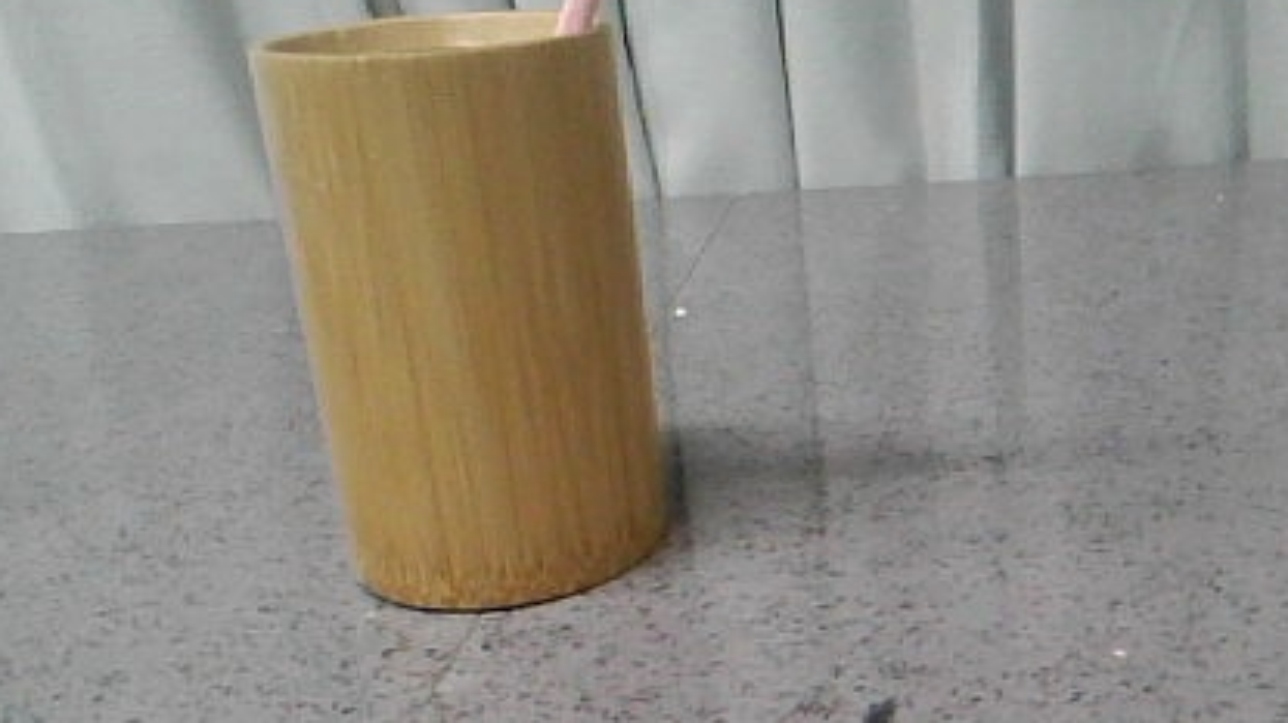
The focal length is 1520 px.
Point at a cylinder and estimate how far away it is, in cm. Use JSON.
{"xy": [470, 314], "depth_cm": 33.9}
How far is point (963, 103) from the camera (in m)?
0.740
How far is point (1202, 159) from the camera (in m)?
0.740
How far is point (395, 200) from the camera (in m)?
0.328
